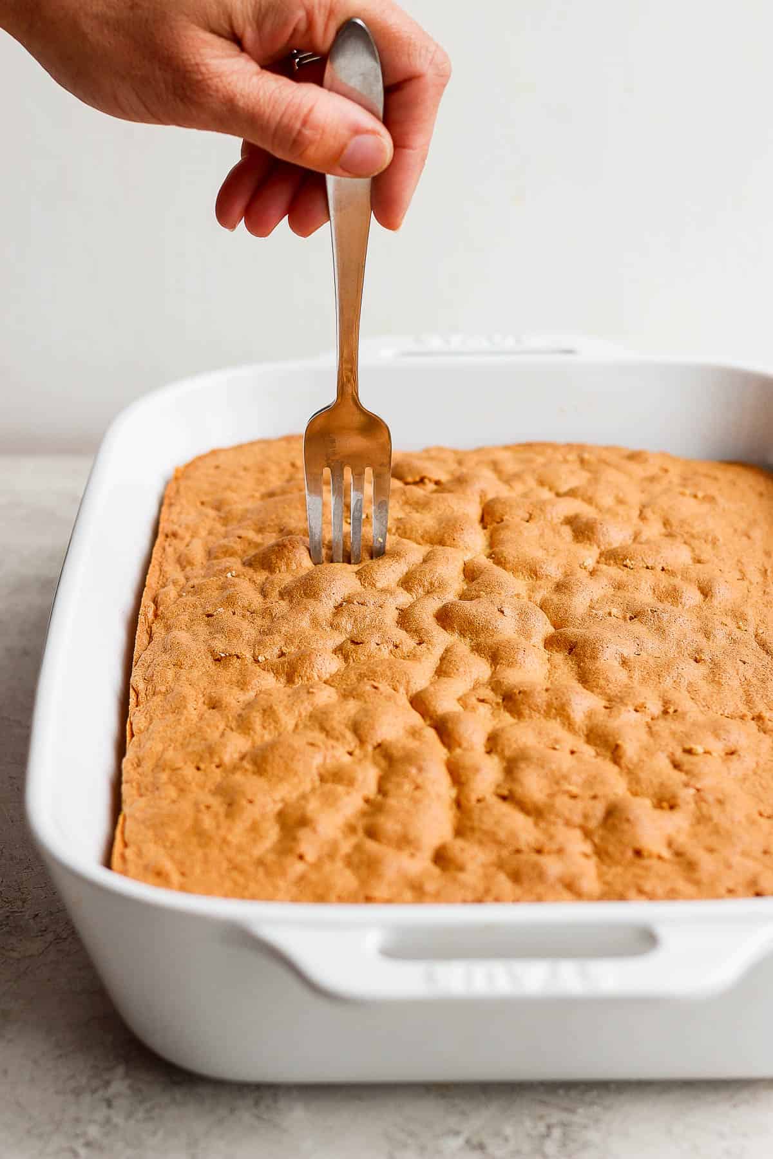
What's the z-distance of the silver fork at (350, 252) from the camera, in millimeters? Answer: 537
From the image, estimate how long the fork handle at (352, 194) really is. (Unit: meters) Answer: 0.11
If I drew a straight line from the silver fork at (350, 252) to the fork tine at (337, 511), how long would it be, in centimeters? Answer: 9
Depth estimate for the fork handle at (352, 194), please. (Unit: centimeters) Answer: 53
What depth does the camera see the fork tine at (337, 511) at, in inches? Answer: 23
